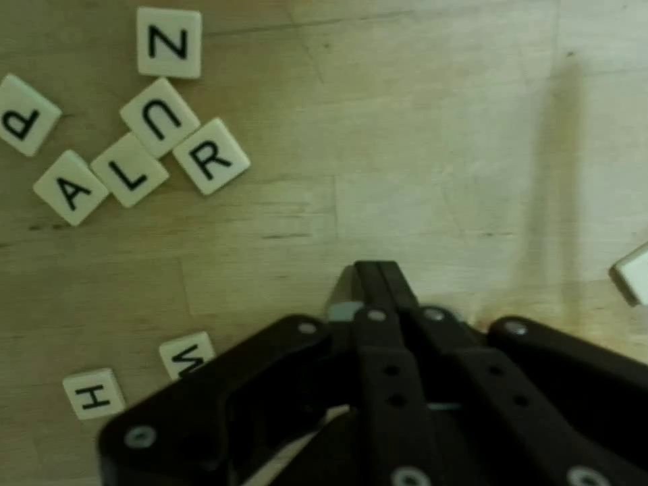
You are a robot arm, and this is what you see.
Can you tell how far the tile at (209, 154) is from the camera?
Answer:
6.2 inches.
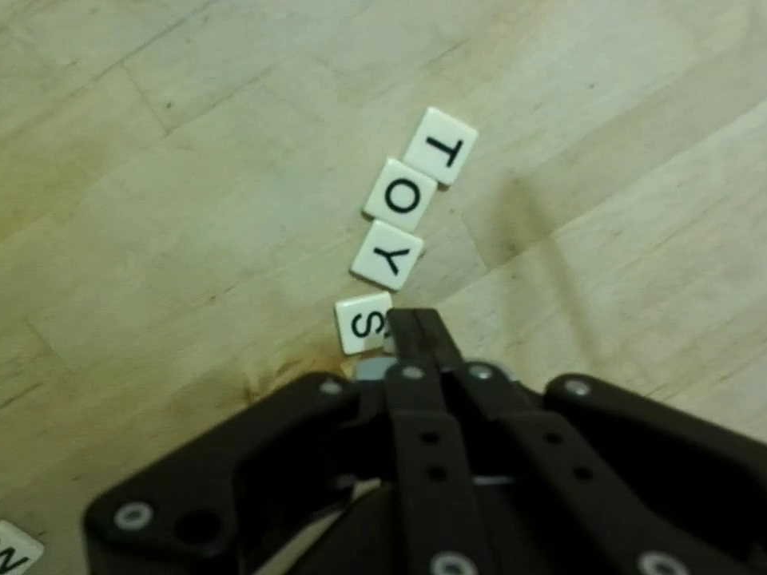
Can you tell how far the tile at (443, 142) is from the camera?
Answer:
7.1 inches.
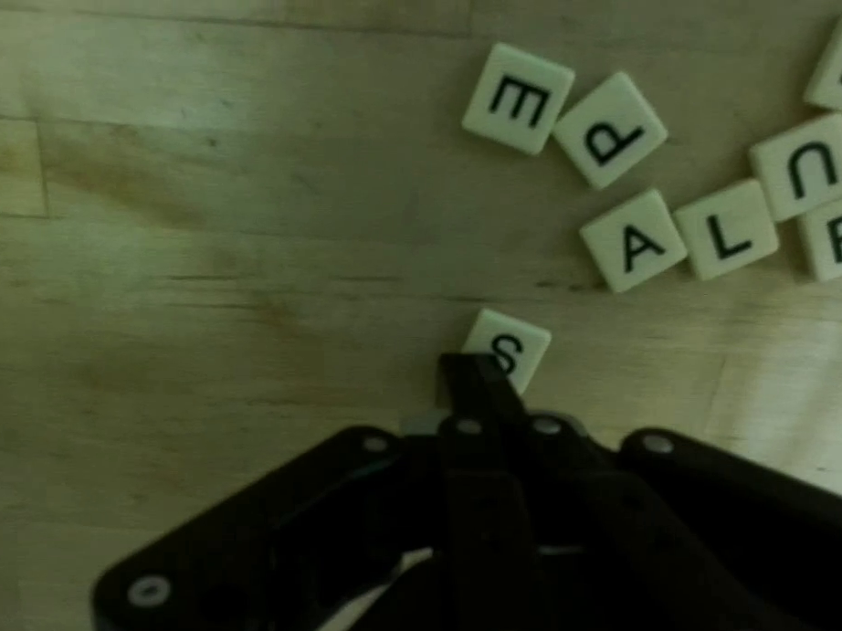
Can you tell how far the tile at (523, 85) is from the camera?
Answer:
5.7 inches.
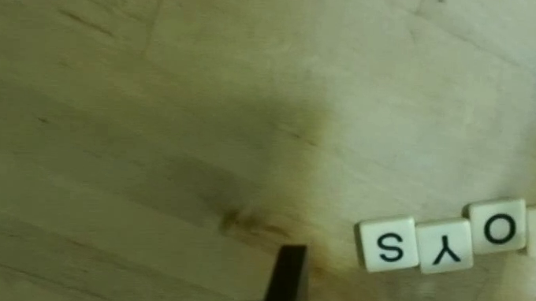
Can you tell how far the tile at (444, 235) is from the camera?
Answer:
7.8 inches.
